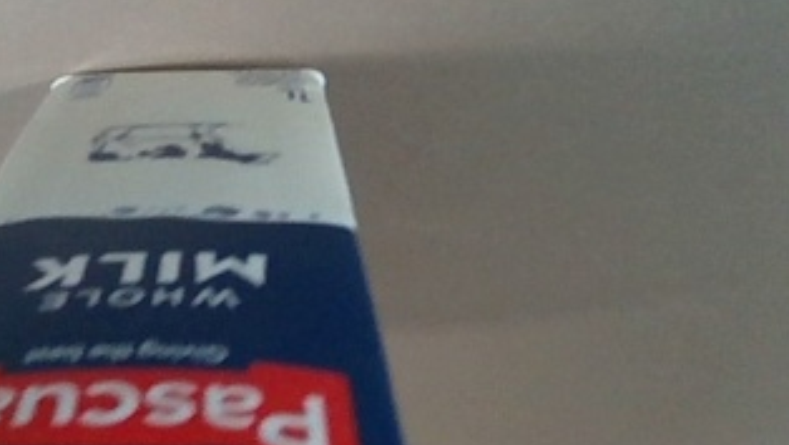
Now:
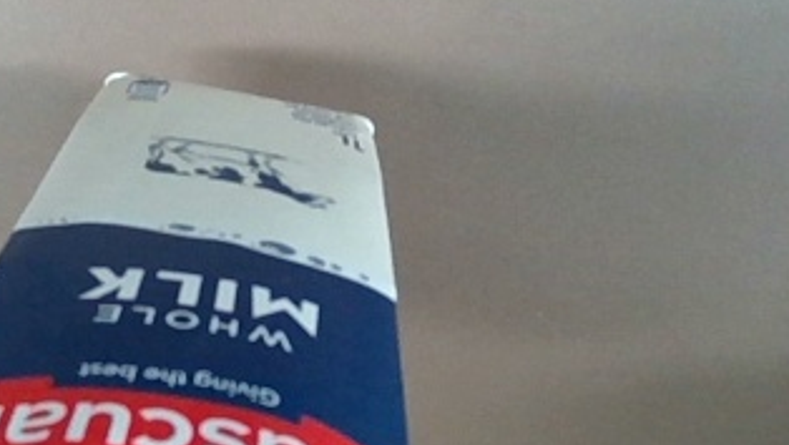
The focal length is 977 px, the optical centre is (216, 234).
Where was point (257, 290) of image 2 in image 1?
moved
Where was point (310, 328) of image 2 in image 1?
moved
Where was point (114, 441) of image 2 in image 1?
moved
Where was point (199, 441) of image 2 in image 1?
moved
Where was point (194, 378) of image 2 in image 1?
moved
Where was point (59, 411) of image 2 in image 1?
moved
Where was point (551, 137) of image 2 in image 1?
out of view
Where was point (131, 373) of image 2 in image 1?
moved
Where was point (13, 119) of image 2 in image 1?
[147, 67]
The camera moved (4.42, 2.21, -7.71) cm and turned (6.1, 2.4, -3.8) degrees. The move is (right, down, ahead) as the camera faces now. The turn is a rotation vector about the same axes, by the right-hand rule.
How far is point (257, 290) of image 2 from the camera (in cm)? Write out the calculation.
In image 1: it moved, so can't triangulate
Depth ~ 13.8 cm
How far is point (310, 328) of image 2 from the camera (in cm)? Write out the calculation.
In image 1: it moved, so can't triangulate
Depth ~ 13.3 cm
